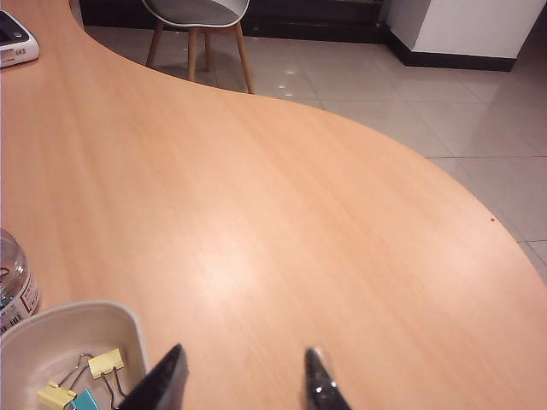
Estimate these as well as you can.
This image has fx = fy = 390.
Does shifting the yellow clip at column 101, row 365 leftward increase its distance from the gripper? yes
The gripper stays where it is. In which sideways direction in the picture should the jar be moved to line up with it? right
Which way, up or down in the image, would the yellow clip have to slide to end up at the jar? up
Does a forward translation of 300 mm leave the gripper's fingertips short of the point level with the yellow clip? no
